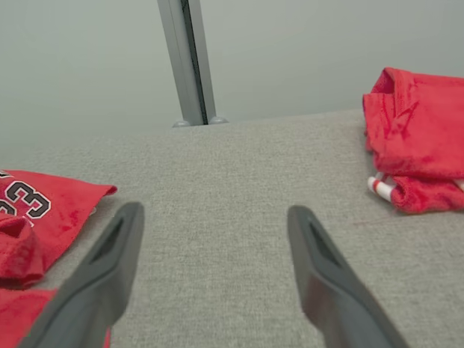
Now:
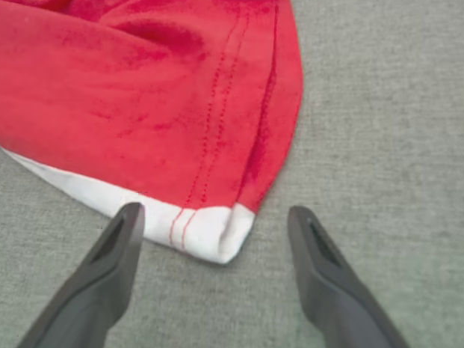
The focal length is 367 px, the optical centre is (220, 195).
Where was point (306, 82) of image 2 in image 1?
out of view
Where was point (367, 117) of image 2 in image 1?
out of view
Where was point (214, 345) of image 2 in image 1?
out of view
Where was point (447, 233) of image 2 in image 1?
out of view
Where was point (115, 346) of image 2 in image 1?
out of view
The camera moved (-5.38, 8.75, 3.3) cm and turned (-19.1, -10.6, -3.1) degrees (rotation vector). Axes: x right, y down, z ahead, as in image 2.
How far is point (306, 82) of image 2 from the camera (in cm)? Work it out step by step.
Same point in image 1: out of view, so can't triangulate
Estimated depth ≈ 13.9 cm
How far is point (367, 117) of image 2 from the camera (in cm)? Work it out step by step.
Same point in image 1: out of view, so can't triangulate
Estimated depth ≈ 12.4 cm
